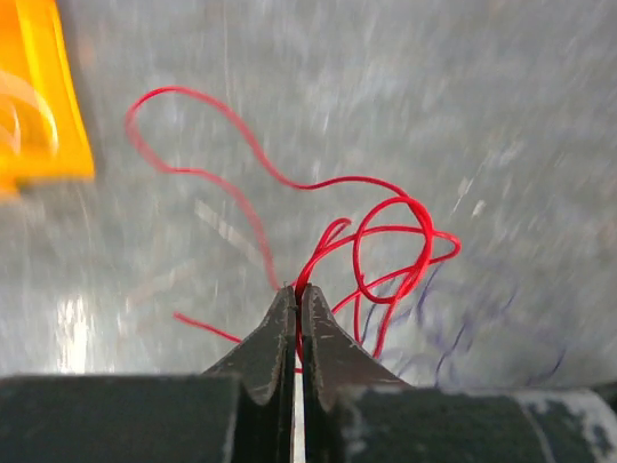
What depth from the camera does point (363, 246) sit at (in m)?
0.37

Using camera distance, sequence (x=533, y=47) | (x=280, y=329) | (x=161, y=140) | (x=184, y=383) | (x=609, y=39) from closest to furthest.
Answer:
(x=184, y=383) < (x=280, y=329) < (x=161, y=140) < (x=533, y=47) < (x=609, y=39)

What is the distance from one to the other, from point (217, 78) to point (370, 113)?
0.433 feet

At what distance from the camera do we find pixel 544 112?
1.495 ft

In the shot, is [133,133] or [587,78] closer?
[133,133]

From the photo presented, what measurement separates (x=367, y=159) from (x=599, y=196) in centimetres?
26.8

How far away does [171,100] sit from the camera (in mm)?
337

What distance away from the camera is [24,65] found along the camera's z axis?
27.2 cm

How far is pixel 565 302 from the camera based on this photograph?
17.08 inches

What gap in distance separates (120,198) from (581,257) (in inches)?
16.95

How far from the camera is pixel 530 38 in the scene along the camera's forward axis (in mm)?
463

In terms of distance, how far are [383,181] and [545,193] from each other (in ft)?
0.59

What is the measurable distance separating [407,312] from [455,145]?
161mm

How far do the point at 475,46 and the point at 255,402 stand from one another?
0.47 meters

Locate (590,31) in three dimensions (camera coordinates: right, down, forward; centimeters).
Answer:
(30.9, -21.9, 49.2)

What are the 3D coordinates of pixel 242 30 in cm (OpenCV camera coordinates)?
(-5.3, -16.2, 36.2)

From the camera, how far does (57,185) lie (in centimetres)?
30.4

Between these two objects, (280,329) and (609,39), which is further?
(609,39)

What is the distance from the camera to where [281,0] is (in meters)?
0.38

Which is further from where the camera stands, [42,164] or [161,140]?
[161,140]

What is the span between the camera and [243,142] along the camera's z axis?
0.35 meters

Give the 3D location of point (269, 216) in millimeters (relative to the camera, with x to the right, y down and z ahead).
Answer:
(-31, -11, 349)

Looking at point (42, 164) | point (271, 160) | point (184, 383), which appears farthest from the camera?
point (271, 160)
